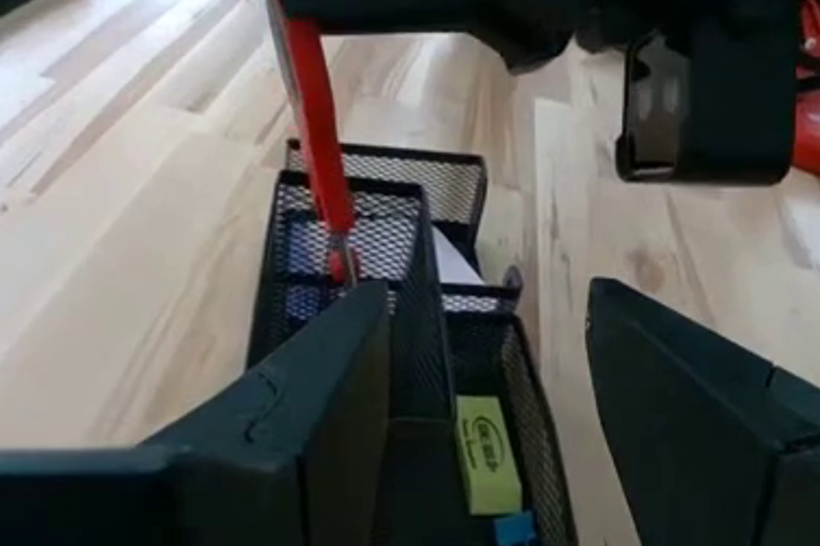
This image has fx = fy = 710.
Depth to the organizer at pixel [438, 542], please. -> 251 mm
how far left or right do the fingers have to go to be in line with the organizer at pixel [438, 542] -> Left: 9 mm
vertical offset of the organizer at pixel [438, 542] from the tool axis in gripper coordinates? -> Down: 148 mm
